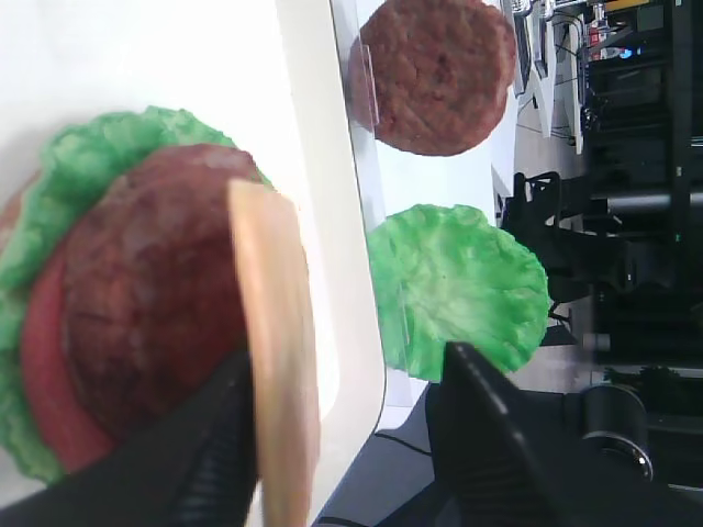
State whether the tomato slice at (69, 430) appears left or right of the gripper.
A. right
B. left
B
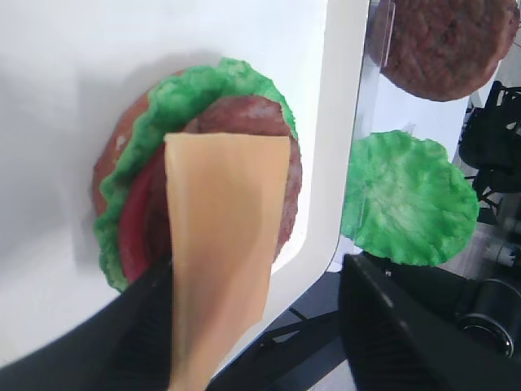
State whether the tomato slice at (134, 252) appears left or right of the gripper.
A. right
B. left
B
